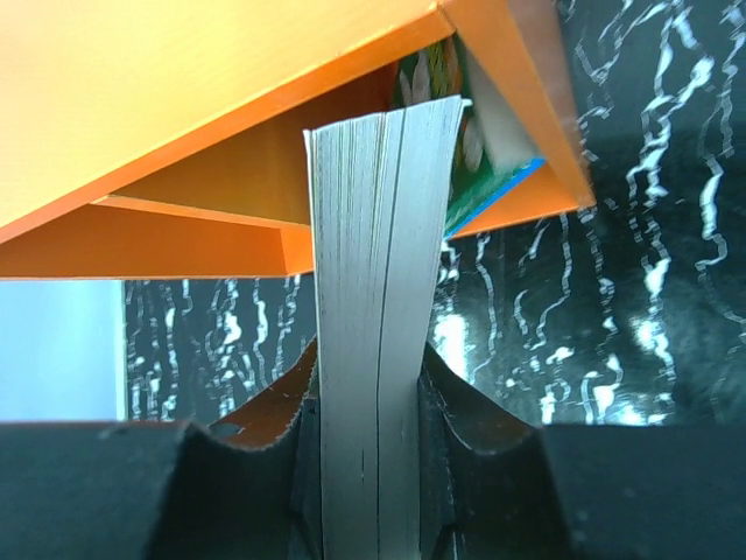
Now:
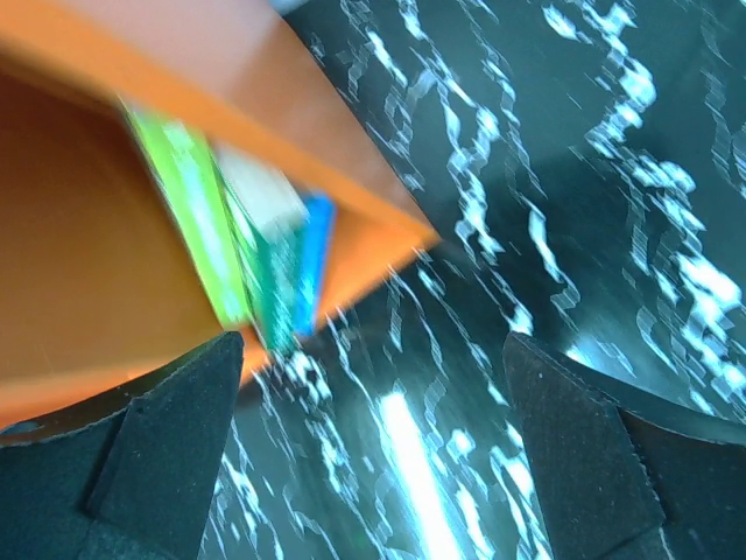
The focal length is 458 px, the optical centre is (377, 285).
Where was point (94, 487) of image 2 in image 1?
on the gripper
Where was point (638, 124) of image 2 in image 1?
out of view
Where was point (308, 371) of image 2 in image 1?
[445, 259]
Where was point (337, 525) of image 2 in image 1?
hidden
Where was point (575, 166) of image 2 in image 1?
out of view
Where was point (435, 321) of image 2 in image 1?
[577, 249]
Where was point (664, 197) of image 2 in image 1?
out of view
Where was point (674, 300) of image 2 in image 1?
out of view
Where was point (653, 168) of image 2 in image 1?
out of view
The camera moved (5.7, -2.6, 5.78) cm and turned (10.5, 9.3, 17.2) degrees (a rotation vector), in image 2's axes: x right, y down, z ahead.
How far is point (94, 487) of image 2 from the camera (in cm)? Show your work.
In image 1: it moves with the camera, so can't triangulate
Depth by eye ≈ 7.2 cm
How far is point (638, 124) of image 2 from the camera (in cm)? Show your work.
In image 1: out of view, so can't triangulate
Depth by eye ≈ 32.3 cm
